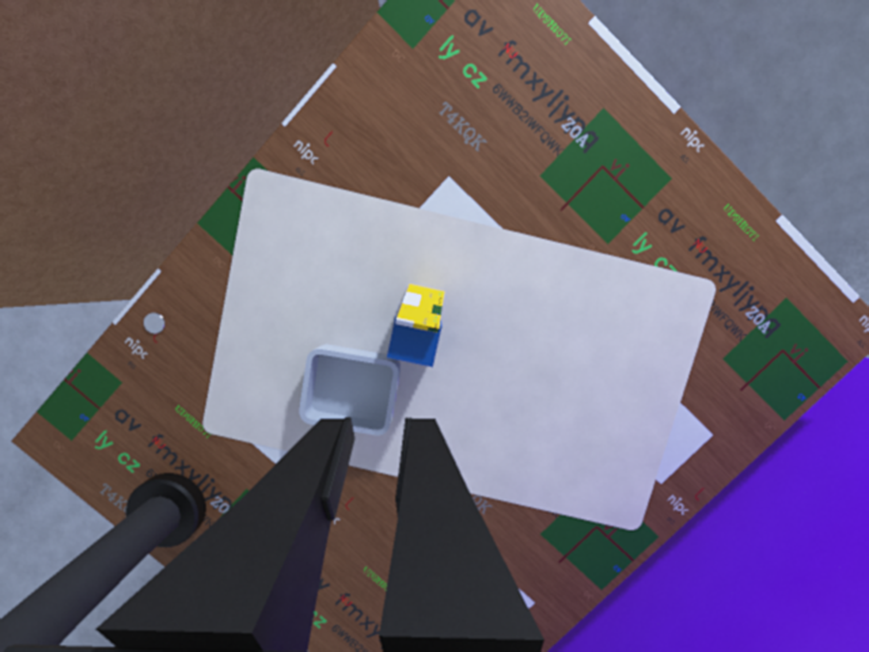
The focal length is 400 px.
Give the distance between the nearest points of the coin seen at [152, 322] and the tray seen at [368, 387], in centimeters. 18.4 centimeters.
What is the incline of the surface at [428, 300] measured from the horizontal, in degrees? 68 degrees.
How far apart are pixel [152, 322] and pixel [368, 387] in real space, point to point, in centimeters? 27.2 centimeters.
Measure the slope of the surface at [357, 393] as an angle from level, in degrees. 0 degrees.
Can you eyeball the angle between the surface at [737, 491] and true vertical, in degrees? 0 degrees.
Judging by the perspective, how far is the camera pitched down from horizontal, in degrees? 84 degrees.
